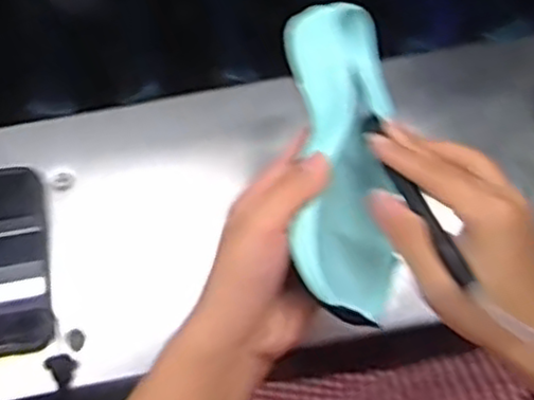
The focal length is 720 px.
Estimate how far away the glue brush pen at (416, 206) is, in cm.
39.6
